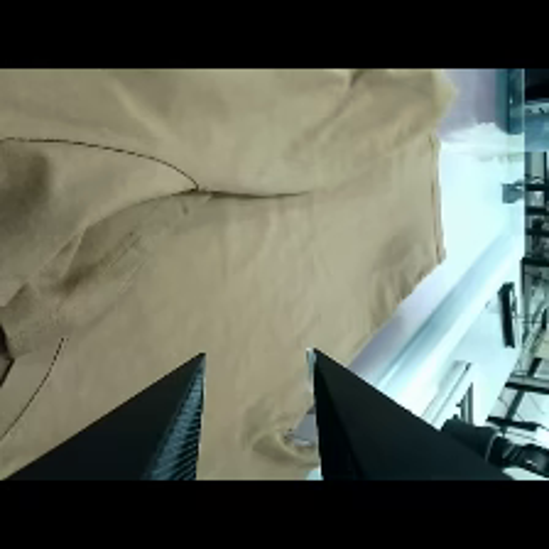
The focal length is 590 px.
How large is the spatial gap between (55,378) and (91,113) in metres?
0.151

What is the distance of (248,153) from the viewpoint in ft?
1.460

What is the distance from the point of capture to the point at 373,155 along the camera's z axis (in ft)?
2.012

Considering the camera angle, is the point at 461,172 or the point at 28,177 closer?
the point at 28,177

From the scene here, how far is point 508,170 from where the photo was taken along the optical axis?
1.059 metres

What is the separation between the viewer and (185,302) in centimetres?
41.2

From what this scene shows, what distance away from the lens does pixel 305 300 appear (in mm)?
539

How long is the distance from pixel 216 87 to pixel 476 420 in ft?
2.638

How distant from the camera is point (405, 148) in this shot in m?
0.682

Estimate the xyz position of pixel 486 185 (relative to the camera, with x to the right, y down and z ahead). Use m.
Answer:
(0.381, -0.164, 0.973)

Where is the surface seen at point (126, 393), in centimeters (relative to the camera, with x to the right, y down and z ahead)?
(-8.3, 7.0, 37.8)

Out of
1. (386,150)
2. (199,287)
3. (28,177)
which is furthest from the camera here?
(386,150)

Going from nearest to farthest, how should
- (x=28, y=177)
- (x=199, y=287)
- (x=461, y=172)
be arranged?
(x=28, y=177)
(x=199, y=287)
(x=461, y=172)

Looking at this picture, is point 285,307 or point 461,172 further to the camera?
point 461,172

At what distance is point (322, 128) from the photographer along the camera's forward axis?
0.524 m

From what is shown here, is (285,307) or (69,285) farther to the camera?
(285,307)

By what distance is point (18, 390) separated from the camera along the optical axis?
31.6cm

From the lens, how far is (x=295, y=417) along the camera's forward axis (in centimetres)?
54.7

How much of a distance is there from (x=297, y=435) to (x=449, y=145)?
0.483 metres

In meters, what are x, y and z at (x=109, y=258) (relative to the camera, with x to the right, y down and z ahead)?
(-0.088, -0.015, 0.353)

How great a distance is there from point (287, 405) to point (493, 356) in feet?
2.320

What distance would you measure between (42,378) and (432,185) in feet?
1.914

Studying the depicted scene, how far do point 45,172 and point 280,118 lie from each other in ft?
0.739
